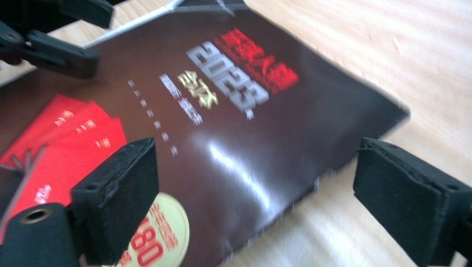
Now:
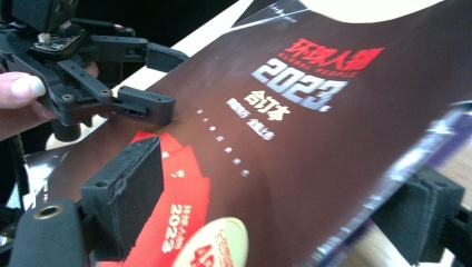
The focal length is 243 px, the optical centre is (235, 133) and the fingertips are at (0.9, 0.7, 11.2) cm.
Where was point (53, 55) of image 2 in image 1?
out of view
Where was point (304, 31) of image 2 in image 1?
[239, 23]
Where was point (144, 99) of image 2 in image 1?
[64, 51]
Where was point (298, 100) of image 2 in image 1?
[227, 91]
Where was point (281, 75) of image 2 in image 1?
[213, 59]
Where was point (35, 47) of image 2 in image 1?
out of view
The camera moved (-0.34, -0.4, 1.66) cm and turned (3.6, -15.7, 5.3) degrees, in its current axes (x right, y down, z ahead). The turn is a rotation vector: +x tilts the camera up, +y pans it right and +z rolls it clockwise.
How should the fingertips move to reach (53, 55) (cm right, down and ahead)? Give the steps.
Match in image 1: out of view, so can't triangulate
Depth by eye ≈ 17.6 cm
Right of the camera ≈ -13.3 cm
Down from the camera ≈ -5.8 cm
From the fingertips = (right, down, depth) - fingertips = (-13.3, -5.8, 17.6) - (0.9, 0.7, 11.2) = (-14.2, -6.5, 6.4) cm
Between the fingers? no
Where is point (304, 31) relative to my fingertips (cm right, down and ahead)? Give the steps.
Match in image 1: (239, 23)
Lens distortion: small
Without the rotation = (239, 23) rotated by (-3.6, 15.7, -5.3) degrees = (297, 34)
Shift in x = 297 - 304 = -7 px, too small to triangulate
Depth by eye ≈ 18.8 cm
Right of the camera = (x - centre x) * depth / focal length = (304 - 235) * 18.8 / 243 = 5.3 cm
Down from the camera = (y - centre y) * depth / focal length = (31 - 133) * 18.8 / 243 = -7.9 cm
From the fingertips = (right, down, depth) - fingertips = (5.3, -7.9, 18.8) - (0.9, 0.7, 11.2) = (4.4, -8.6, 7.6) cm
Between the fingers? no
